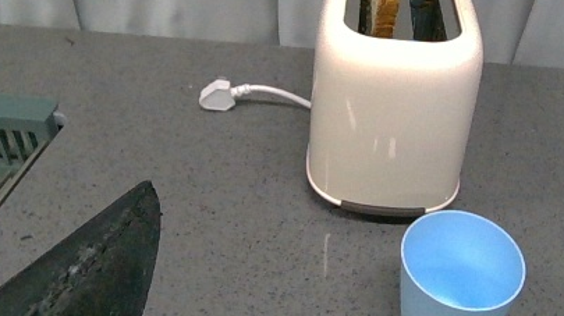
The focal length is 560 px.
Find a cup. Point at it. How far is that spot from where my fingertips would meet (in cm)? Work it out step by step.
Where the fingertips would meet: pixel (392, 202), depth ≈ 10.2 cm
Cup: pixel (463, 263), depth ≈ 38.8 cm
Forward = object depth - fingertip depth = 38.8 - 10.2 = 28.6 cm
Right of the fingertips ≈ 7.8 cm
Down from the fingertips ≈ 9.5 cm
Distance = √(forward² + right² + down²) = √(28.6² + 7.8² + 9.5²) = 31.1 cm
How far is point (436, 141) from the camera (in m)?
0.43
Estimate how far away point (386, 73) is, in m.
0.40
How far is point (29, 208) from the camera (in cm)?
47.5
